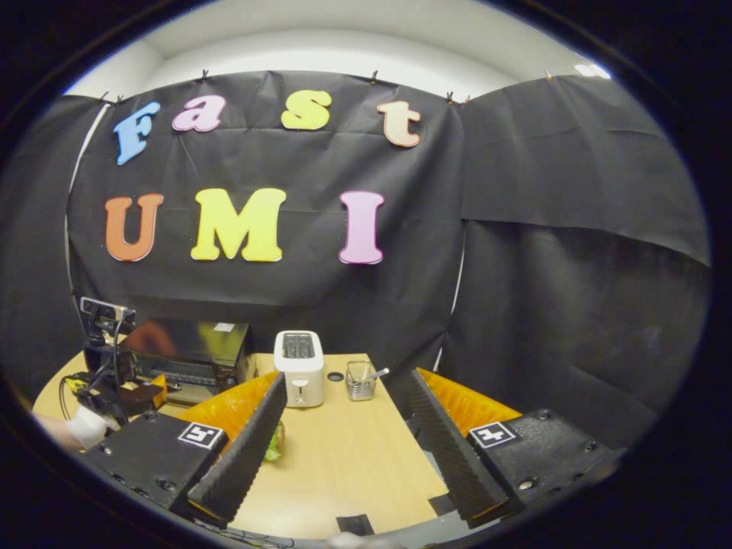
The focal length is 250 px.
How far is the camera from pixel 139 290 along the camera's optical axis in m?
0.67

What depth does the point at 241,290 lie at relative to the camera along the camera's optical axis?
0.83 meters

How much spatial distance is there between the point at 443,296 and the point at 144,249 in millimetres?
1297

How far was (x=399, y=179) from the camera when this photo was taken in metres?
0.90

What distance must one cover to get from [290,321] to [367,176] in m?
0.71

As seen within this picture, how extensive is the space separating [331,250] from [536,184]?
771 mm

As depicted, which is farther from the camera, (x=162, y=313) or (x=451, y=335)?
(x=451, y=335)

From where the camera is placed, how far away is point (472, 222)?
3.014 ft

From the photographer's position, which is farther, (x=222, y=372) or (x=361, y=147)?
(x=361, y=147)

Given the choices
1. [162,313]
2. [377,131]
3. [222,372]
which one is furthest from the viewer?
[377,131]

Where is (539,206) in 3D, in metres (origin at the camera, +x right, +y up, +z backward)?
(0.530, 0.233, -0.571)

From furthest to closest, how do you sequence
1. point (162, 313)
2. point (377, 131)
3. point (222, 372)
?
point (377, 131)
point (162, 313)
point (222, 372)

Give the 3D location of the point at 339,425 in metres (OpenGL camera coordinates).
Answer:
(-0.053, -0.416, -0.487)

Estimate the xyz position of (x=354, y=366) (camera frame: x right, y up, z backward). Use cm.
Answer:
(-3.0, -31.1, -68.3)

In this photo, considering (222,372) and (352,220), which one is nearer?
(222,372)

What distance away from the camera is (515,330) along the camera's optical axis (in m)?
0.68

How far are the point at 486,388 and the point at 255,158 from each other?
132.4 centimetres

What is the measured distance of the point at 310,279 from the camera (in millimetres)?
887

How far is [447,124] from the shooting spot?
0.91 m

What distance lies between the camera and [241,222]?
79.3cm

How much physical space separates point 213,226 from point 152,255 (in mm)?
300

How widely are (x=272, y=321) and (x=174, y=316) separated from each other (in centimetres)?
41.2

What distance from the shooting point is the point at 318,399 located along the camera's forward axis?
1.757 feet
